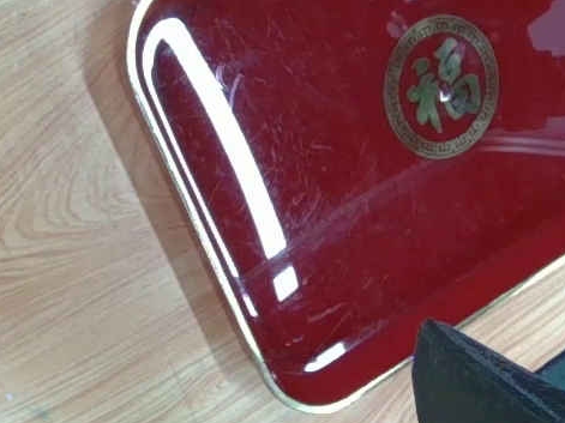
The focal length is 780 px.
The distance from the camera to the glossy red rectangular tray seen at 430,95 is 31.3 centimetres.
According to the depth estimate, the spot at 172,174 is 25.6 centimetres from the camera.
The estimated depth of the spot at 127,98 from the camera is 25.9 centimetres.
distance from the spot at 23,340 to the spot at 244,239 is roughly 8.6 centimetres
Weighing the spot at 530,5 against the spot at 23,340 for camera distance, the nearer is the spot at 23,340.
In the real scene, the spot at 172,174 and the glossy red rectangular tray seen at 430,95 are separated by 11.4 centimetres, point to point.
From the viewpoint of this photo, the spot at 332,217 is 30.1 centimetres away.
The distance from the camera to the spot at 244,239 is 28.4 centimetres.
